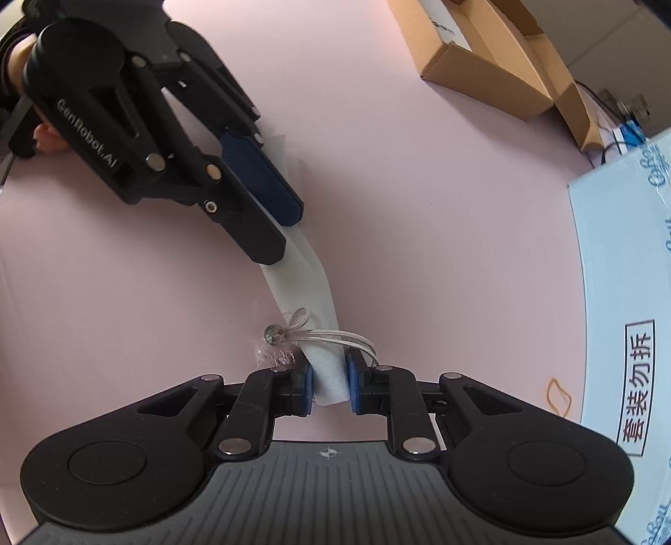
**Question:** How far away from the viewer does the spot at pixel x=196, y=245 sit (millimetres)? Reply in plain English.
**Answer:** I'd estimate 166 mm.

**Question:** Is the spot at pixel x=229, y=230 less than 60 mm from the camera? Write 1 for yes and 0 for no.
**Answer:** 0

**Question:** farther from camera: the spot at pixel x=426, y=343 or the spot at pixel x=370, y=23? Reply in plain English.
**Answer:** the spot at pixel x=370, y=23

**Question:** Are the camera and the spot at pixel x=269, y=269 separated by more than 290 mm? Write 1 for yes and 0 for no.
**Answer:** 0

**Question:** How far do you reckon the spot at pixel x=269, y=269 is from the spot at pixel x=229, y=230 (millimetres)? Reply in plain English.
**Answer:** 33 mm

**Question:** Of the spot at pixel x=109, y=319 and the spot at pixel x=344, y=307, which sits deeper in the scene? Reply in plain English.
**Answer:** The spot at pixel x=344, y=307 is farther.

